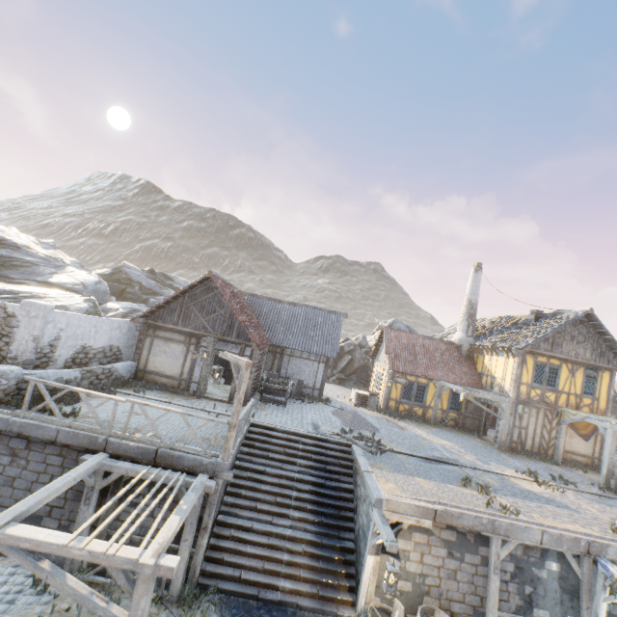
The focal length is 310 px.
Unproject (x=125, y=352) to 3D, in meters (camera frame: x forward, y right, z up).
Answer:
(14.79, -8.76, -2.10)

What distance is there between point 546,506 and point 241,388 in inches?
454

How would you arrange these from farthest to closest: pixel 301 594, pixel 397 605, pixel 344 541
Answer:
pixel 344 541 > pixel 301 594 > pixel 397 605

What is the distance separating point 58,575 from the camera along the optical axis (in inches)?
213

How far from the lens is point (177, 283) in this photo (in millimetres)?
34562

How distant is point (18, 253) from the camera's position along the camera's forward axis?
2202cm

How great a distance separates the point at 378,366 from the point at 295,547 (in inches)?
610

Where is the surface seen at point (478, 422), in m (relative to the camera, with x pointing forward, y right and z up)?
(20.11, 11.09, -7.45)

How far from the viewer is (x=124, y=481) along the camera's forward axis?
8.86 m

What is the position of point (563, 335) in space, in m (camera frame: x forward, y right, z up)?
(18.02, 14.89, -1.60)

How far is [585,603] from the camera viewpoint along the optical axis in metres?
8.77

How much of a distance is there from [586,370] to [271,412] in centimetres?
1853

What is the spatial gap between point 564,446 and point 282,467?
56.1ft

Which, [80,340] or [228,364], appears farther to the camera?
[228,364]

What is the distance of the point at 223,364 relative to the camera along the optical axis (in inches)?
814

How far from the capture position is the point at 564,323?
687 inches

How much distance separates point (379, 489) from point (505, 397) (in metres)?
12.7

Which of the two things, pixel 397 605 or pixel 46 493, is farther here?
pixel 397 605

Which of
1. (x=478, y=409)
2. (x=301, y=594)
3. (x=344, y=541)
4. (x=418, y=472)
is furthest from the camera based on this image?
(x=478, y=409)

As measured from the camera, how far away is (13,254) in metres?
21.5

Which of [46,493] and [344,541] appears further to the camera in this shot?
[344,541]

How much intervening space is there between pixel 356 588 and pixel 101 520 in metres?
7.48

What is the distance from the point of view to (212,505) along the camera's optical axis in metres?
8.75
